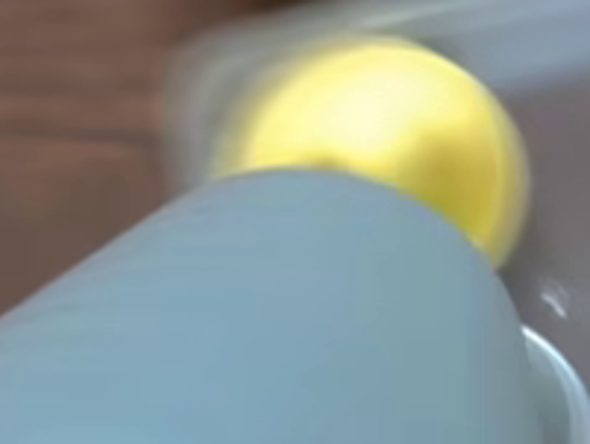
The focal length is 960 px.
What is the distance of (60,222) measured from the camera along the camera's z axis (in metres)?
0.367

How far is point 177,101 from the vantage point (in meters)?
0.365

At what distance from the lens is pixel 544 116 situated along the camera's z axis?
1.141ft

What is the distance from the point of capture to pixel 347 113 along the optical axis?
0.268m

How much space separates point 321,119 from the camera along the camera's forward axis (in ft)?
0.882

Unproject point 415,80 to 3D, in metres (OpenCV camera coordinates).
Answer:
(0.033, -0.039, 0.266)

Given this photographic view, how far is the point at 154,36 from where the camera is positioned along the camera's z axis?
14.46 inches

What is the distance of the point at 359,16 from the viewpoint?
1.175ft

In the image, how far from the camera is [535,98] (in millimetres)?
349

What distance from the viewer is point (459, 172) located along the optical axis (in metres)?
0.263
